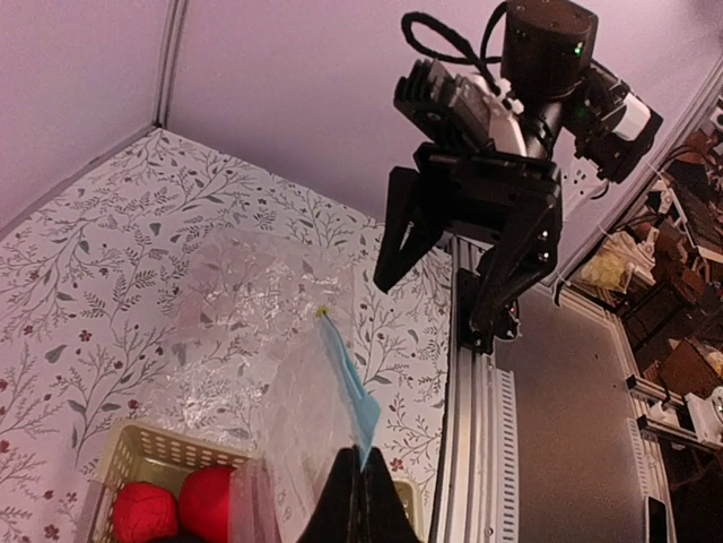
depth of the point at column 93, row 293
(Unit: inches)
Around 16.9 inches.
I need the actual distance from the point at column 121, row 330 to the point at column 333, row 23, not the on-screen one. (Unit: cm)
The distance is about 62.0 centimetres.
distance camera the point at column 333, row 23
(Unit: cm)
The point at column 333, row 23 sits about 61.8 centimetres away.
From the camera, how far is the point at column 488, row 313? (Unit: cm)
Approximately 20.0 centimetres.
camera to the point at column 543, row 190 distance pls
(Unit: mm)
The point at column 543, row 190 sits about 193 millimetres away.
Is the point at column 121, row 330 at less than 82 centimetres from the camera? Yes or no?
Yes.
